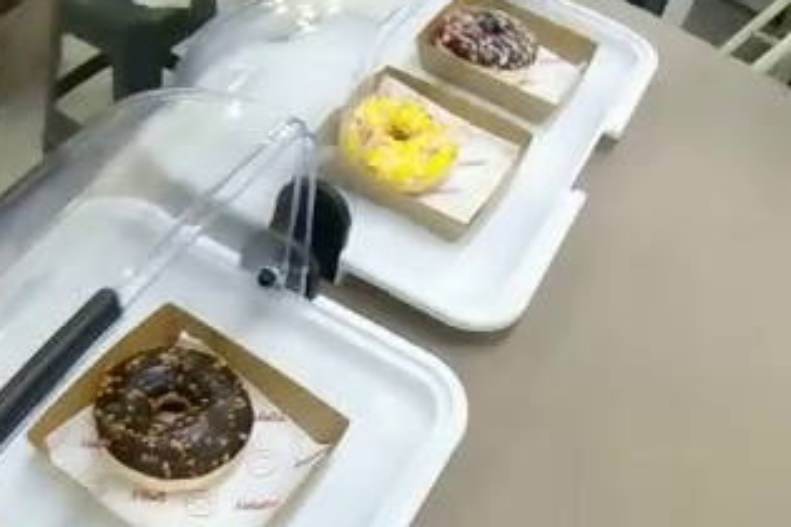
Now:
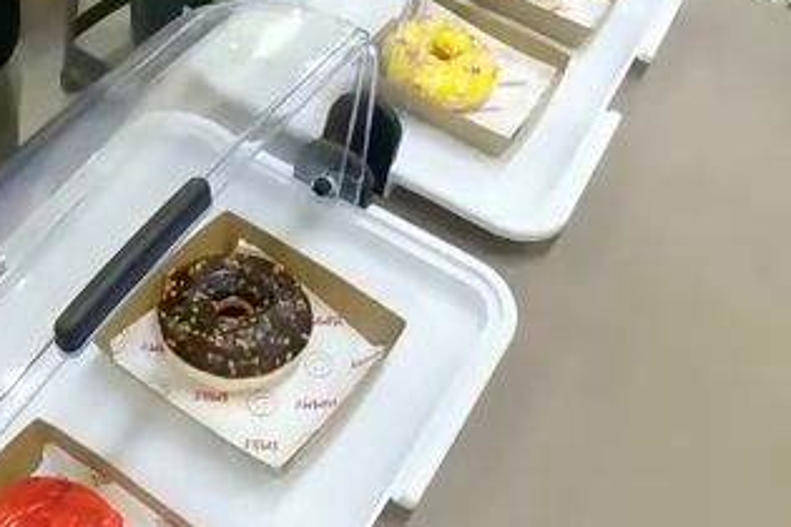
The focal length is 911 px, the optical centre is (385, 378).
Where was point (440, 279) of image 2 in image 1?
[388, 373]
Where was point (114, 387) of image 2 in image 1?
[50, 485]
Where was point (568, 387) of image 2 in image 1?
[521, 485]
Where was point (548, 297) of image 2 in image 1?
[502, 390]
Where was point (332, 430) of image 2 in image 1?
out of view
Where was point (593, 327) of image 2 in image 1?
[550, 420]
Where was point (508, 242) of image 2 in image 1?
[461, 333]
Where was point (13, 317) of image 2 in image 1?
out of view
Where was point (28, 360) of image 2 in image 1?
out of view
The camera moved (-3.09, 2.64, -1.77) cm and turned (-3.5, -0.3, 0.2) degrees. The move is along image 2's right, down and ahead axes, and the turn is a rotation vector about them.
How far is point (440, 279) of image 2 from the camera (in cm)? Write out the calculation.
Match in image 1: (388, 373)
Lens distortion: small
Without the rotation = (388, 373) rotated by (3.5, 0.3, -0.2) degrees = (393, 317)
Parallax in x = 393 − 440 = -47 px
Pixels from centre = 393 − 385 = 8 px
Depth = (focal length × move right − pixels from centre × move ahead) ÷ parallax = (911 × (-3.09) − 8 × (-1.77)) ÷ (-47) = (-2814.99 − (-14.16)) ÷ (-47) = -2800.83 ÷ (-47) = 59.6 cm
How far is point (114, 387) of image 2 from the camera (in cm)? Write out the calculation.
Match in image 1: (50, 485)
Lens distortion: too large to triangulate
Estimated depth ≈ 52.0 cm
